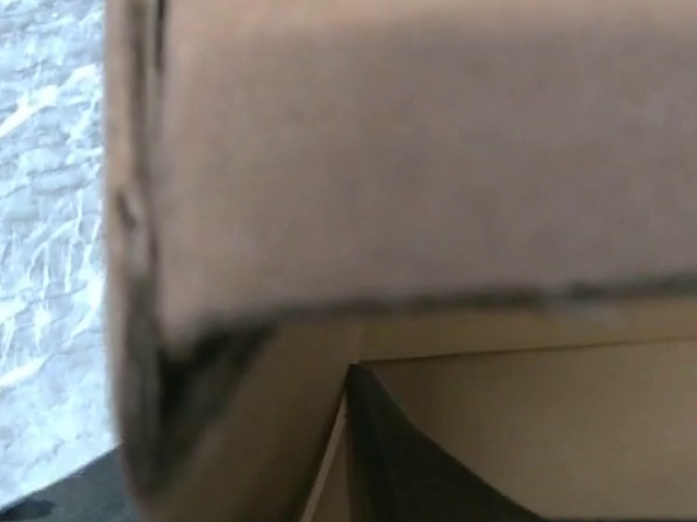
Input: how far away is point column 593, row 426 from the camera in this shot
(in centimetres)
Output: About 20.8 centimetres from the camera.
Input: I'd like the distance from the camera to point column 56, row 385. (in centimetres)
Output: The camera is 20.3 centimetres from point column 56, row 385.
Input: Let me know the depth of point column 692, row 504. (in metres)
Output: I'd estimate 0.201 metres.
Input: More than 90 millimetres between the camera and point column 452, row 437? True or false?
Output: true
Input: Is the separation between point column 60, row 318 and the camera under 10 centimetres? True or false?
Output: false
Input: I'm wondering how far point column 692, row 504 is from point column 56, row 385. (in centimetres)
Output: roughly 18.2 centimetres
